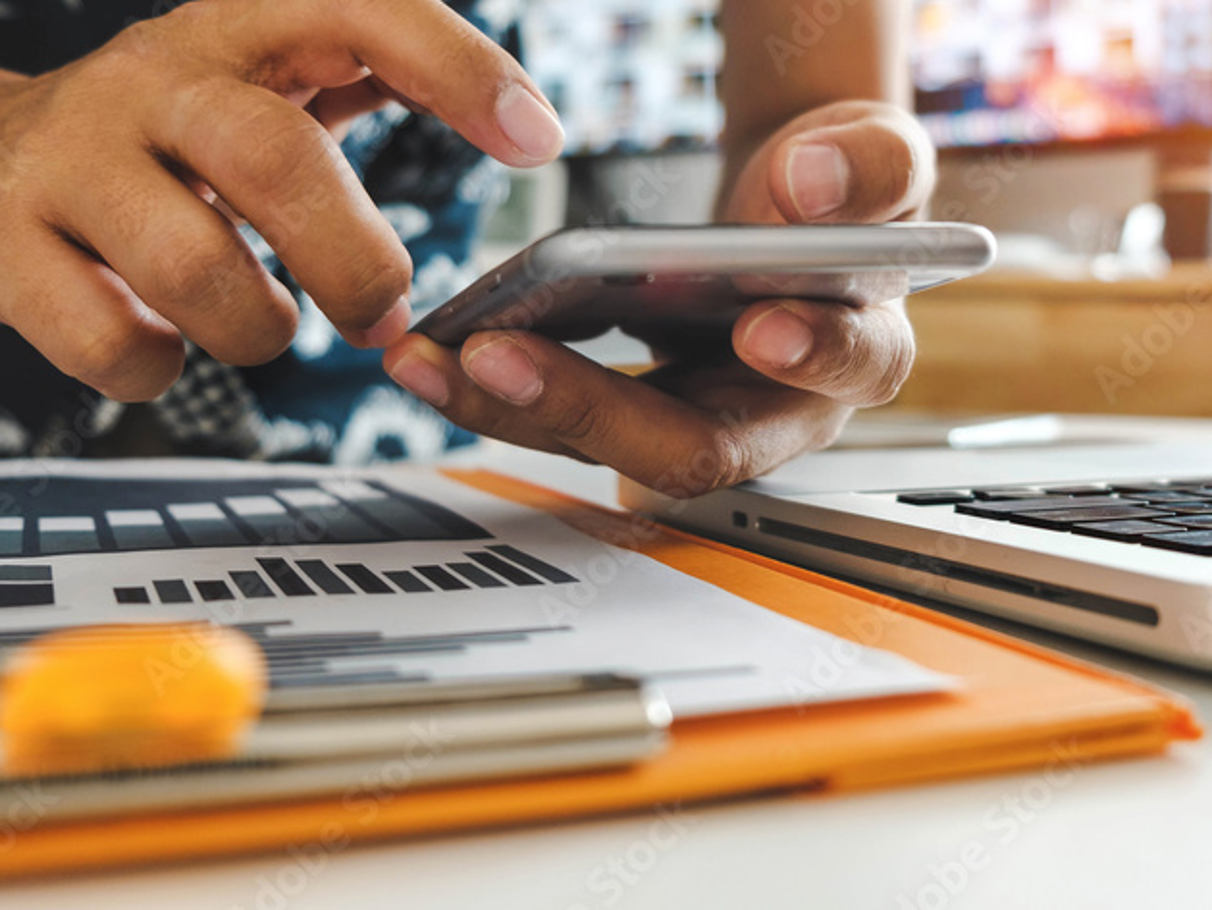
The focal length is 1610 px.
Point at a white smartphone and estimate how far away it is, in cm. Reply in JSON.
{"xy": [704, 274], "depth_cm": 35.3}
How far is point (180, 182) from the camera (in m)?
0.408
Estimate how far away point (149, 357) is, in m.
0.430
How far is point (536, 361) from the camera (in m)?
0.427
